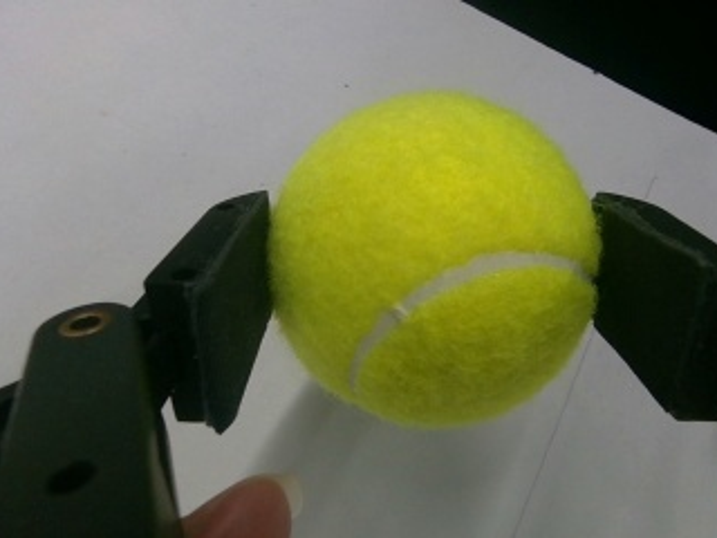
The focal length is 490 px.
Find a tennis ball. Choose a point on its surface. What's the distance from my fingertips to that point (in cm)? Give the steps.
Where the fingertips would meet: at (420, 247), depth ≈ 10.8 cm
Tennis ball: at (435, 240), depth ≈ 6.6 cm
Ahead = object depth - fingertip depth = 6.6 - 10.8 = -4.2 cm
Right of the fingertips ≈ 0.0 cm
Down from the fingertips ≈ 0.1 cm
Straight-line distance = √(ahead² + right² + down²) = √((-4.2)² + 0.0² + 0.1²) = 4.2 cm
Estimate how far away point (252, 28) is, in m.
0.244
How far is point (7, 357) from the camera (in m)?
0.142
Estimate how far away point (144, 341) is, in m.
0.072
